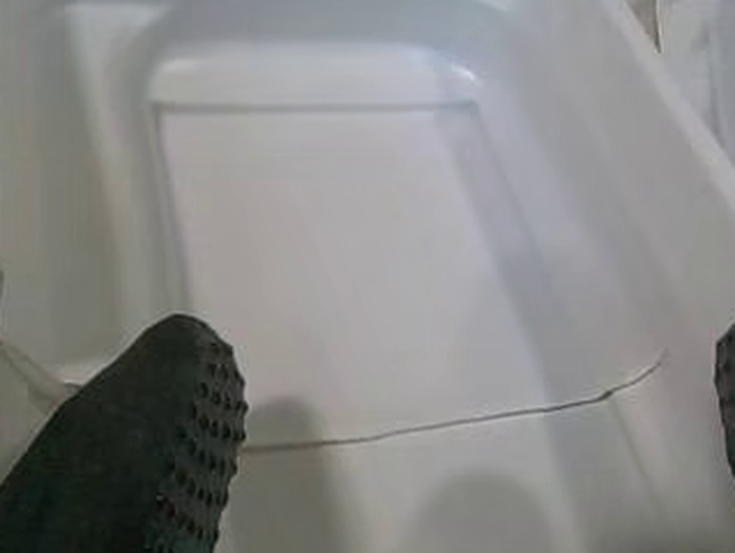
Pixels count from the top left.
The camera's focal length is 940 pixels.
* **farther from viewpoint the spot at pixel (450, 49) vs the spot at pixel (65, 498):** The spot at pixel (450, 49)
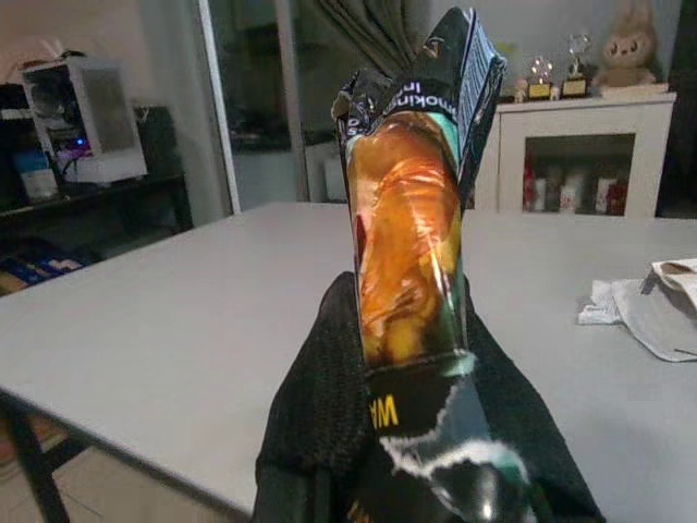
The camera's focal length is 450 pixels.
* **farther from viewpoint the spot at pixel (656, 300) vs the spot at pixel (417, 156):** The spot at pixel (656, 300)
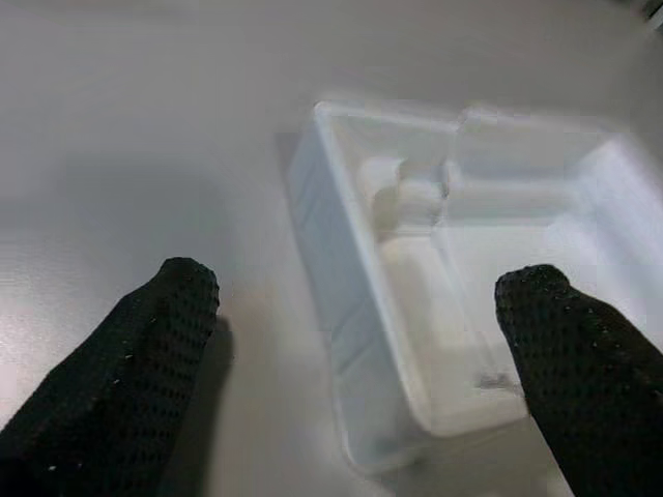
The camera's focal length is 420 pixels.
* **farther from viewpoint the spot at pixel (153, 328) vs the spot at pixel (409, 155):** The spot at pixel (409, 155)
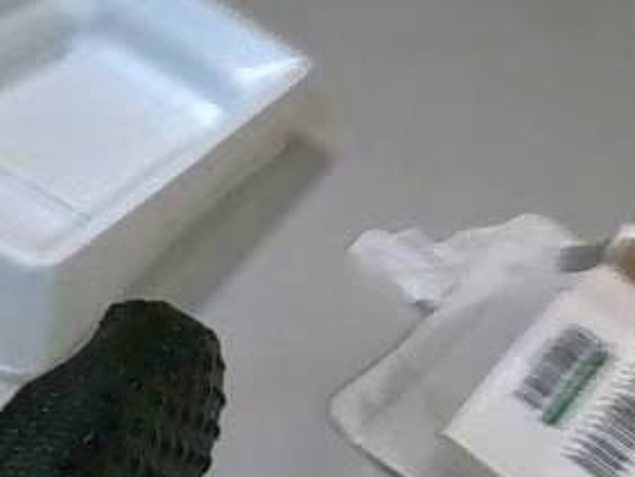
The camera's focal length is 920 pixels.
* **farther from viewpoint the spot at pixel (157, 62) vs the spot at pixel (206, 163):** The spot at pixel (157, 62)
